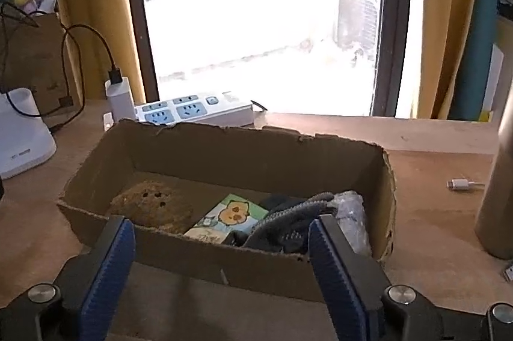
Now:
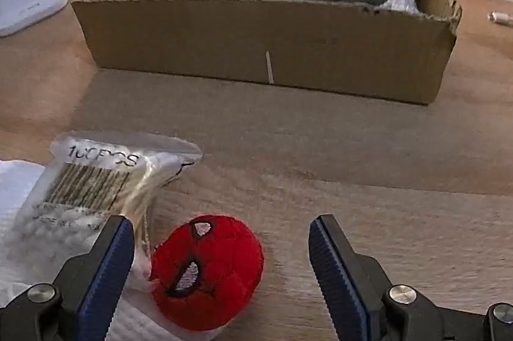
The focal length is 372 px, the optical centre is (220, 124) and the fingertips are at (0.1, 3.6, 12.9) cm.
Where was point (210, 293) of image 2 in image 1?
out of view
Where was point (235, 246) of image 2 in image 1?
out of view
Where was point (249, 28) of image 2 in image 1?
[204, 256]
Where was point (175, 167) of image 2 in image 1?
out of view
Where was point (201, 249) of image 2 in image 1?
out of view
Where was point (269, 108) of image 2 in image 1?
[222, 311]
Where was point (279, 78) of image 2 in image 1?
[232, 283]
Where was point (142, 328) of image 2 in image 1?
out of view
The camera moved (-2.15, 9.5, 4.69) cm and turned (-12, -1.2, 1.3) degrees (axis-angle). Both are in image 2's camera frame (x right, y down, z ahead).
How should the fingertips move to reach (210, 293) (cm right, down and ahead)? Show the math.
Same point in image 1: out of view, so can't triangulate
Estimated depth ~ 12.4 cm
Right of the camera ~ -0.3 cm
Down from the camera ~ 6.1 cm
Offset = (right, down, depth) - fingertips = (-0.3, 6.1, 12.4) - (0.1, 3.6, 12.9) = (-0.4, 2.5, -0.5) cm
Would closing now pinch that exact spot? no
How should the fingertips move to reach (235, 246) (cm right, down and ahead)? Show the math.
Same point in image 1: out of view, so can't triangulate
Estimated depth ~ 13.8 cm
Right of the camera ~ 0.6 cm
Down from the camera ~ 4.7 cm
Offset = (right, down, depth) - fingertips = (0.6, 4.7, 13.8) - (0.1, 3.6, 12.9) = (0.5, 1.1, 0.9) cm
Would closing now pinch that exact spot? maybe
